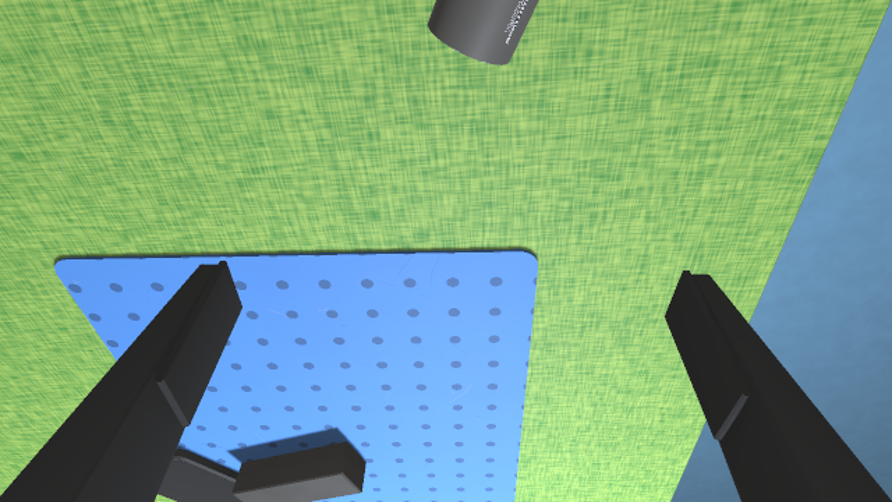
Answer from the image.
how much distance between gripper fingers and the phone at pixel (197, 480)
A: 212 mm B: 399 mm
B
Along the gripper's pointing direction, would pixel (266, 255) lie beyond a 61 mm advance?
A: No B: Yes
B
Is the fingertip distance to the block at pixel (303, 476) shorter than 400 mm?
A: No B: Yes
B
Teleop here — fingers closer to pixel (29, 260) or pixel (28, 414)?
A: pixel (28, 414) B: pixel (29, 260)
B
To grab pixel (266, 255), do I steer left or right?
A: right B: left
B
